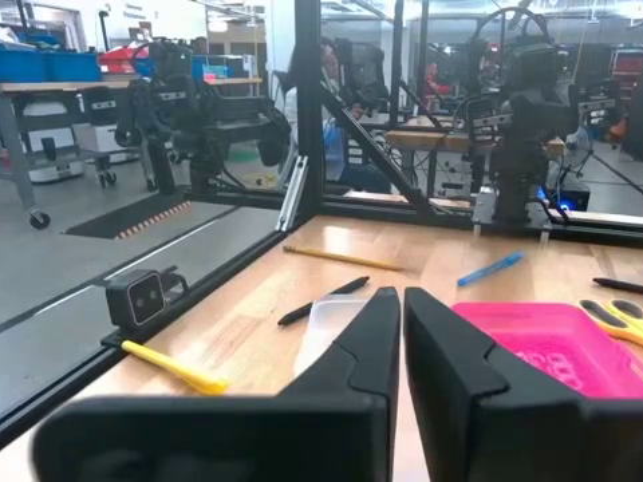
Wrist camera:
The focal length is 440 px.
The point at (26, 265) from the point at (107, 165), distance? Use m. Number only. 2.07
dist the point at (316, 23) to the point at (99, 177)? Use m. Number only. 4.28
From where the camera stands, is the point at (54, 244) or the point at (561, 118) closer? point at (561, 118)
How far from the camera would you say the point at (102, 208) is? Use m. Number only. 3.70
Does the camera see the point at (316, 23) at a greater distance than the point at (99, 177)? No.
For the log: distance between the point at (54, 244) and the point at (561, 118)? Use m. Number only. 3.18
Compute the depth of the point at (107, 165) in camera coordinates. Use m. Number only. 4.47
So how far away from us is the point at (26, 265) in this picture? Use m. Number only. 2.64
